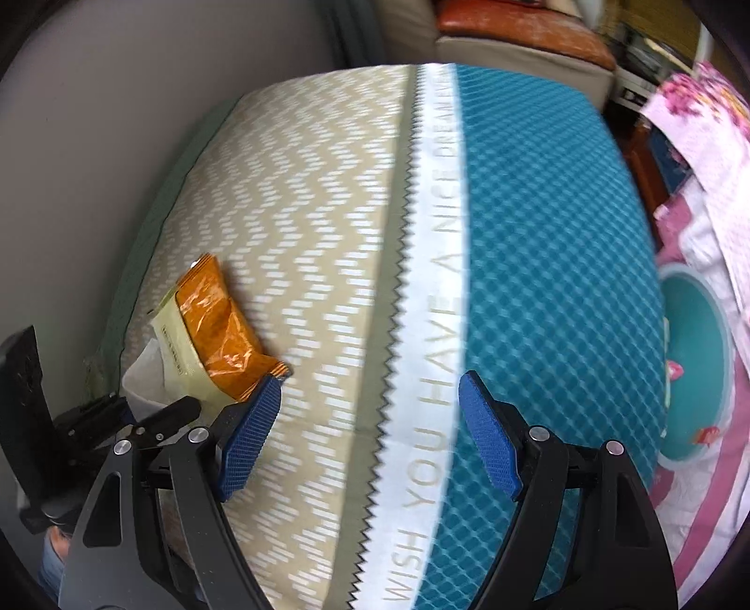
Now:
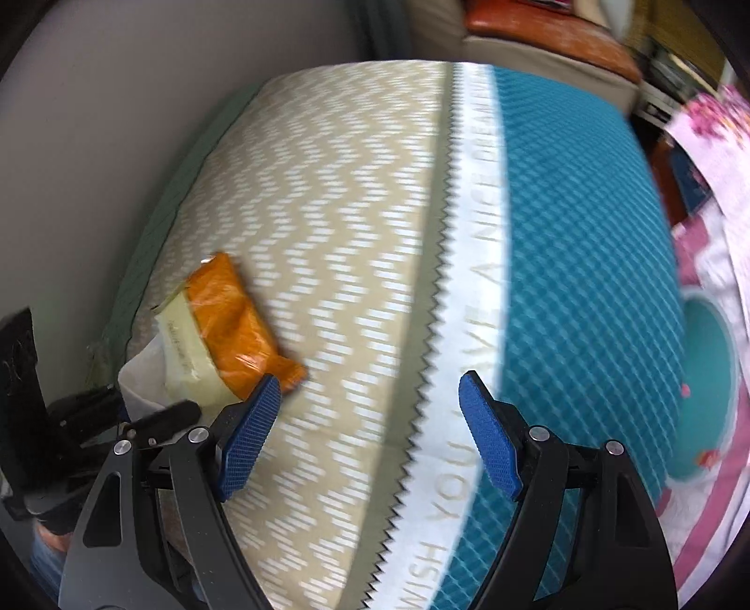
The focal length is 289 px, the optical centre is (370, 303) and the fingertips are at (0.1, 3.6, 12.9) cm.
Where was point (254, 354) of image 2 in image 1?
[239, 353]
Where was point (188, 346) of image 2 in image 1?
[180, 348]
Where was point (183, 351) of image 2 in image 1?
[177, 353]
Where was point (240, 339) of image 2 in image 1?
[226, 340]
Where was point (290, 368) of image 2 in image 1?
[274, 365]
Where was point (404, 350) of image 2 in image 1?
[368, 341]
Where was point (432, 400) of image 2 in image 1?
[398, 387]
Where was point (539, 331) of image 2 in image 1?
[502, 315]
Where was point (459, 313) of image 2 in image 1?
[420, 303]
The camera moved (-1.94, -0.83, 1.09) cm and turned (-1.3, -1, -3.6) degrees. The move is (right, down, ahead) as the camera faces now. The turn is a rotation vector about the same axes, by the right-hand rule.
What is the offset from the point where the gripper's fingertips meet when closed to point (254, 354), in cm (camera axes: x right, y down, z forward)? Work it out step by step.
Match in image 1: (239, 353)
Lens distortion: too large to triangulate
Estimated depth ≈ 17.1 cm
Right of the camera ≈ -7.3 cm
Down from the camera ≈ 3.2 cm
Offset = (right, down, depth) - fingertips = (-7.3, 3.2, 17.1) - (0.1, 3.6, 12.9) = (-7.4, -0.4, 4.2) cm
Is that point where the fingertips would close? no
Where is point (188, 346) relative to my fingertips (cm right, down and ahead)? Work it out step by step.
Match in image 1: (180, 348)
Lens distortion: noticeable, but triangulation still works here
Without the rotation = (180, 348) rotated by (1.3, 1, 3.6) degrees = (185, 329)
Shift in y = 329 - 346 = -17 px
Pixels from centre = 329 - 303 = 26 px
Depth = (focal length * move down - pixels from centre * move ahead) / shift = (289 * (-0.83) - 26 * 1.09) / (-17) = (-239.87 - 28.34) / (-17) = -268.21 / (-17) = 15.8 cm
Right of the camera ≈ -11.7 cm
Down from the camera ≈ 2.8 cm
Offset = (right, down, depth) - fingertips = (-11.7, 2.8, 15.8) - (0.1, 3.6, 12.9) = (-11.8, -0.8, 2.9) cm
Is that point where the fingertips would close? no
